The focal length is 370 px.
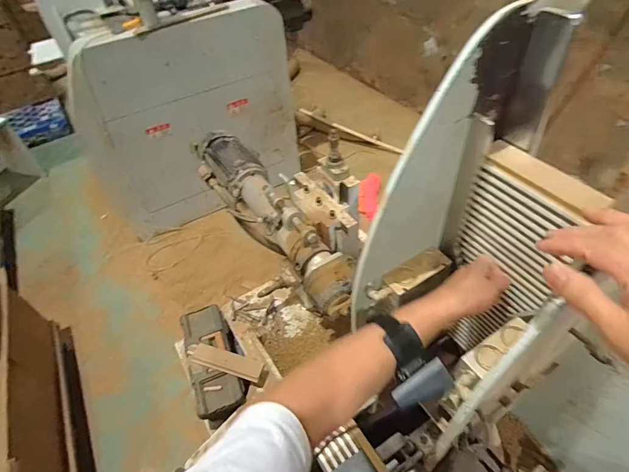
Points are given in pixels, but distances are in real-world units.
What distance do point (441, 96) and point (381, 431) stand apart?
26.25 inches

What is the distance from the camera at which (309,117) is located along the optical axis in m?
2.411

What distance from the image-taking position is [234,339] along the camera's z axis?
0.970 metres

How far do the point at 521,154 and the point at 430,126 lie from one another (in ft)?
0.424

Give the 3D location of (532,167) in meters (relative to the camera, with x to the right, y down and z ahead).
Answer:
(0.246, -0.078, 0.421)

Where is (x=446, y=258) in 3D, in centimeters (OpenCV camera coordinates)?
(18.9, 3.3, 53.3)

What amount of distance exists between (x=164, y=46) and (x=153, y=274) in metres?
1.040

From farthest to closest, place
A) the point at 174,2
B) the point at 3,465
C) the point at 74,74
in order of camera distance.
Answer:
1. the point at 174,2
2. the point at 74,74
3. the point at 3,465

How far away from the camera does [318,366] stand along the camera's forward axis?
0.376 m

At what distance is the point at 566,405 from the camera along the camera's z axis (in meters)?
0.626

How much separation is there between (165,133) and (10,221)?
1240mm

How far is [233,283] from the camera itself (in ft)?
5.690

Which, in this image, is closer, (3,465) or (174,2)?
(3,465)

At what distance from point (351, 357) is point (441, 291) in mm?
142

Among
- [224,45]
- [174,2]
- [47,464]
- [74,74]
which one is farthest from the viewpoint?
[174,2]

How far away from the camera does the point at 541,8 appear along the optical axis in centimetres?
35.6

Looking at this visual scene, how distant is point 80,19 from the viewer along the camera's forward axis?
196.2cm

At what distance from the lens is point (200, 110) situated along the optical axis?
1.726 meters

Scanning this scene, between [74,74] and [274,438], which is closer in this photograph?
[274,438]

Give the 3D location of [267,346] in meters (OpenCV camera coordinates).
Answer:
(-0.113, 0.264, 0.890)

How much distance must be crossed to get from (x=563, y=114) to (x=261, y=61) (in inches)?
57.81

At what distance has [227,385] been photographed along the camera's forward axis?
84.5cm
